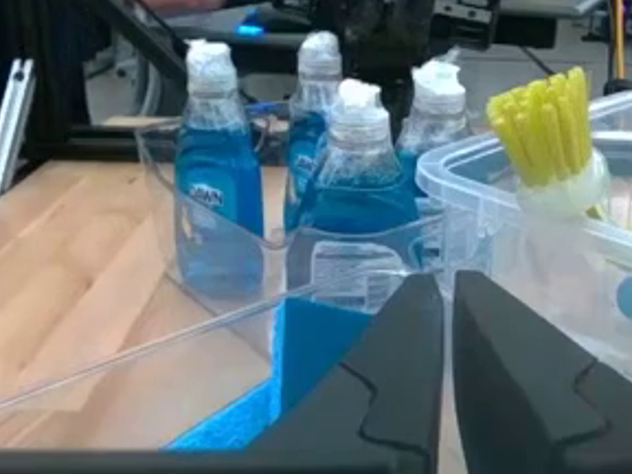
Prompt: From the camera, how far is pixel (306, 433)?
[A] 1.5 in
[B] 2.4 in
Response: B

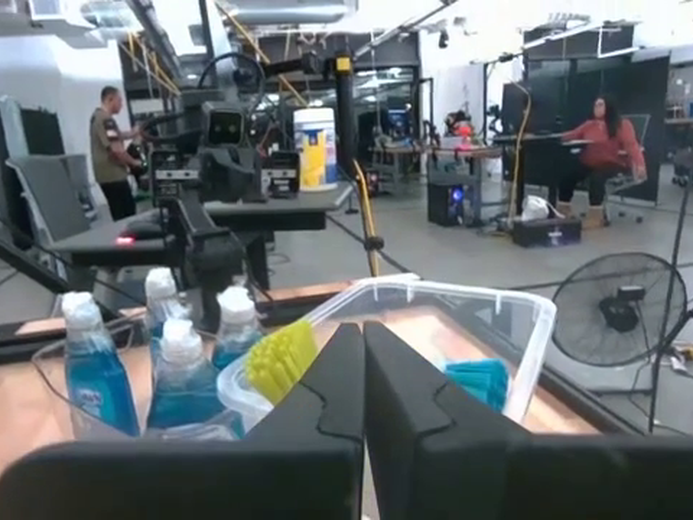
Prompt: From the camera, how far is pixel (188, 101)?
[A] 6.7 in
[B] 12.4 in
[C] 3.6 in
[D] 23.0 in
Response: D

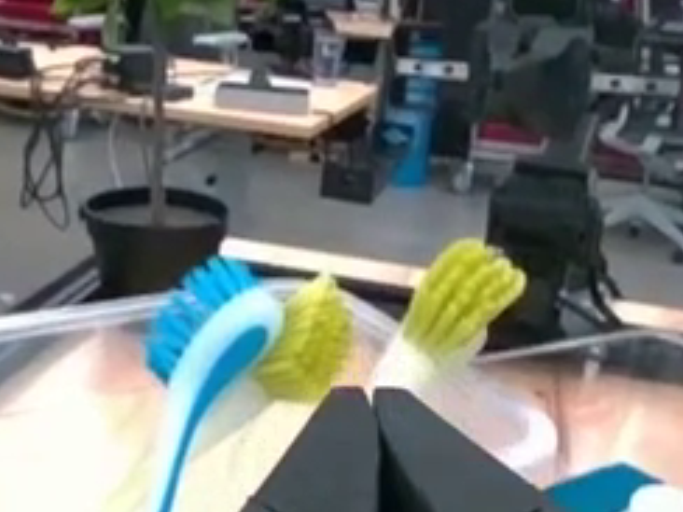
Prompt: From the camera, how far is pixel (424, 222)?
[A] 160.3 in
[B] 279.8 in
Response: A

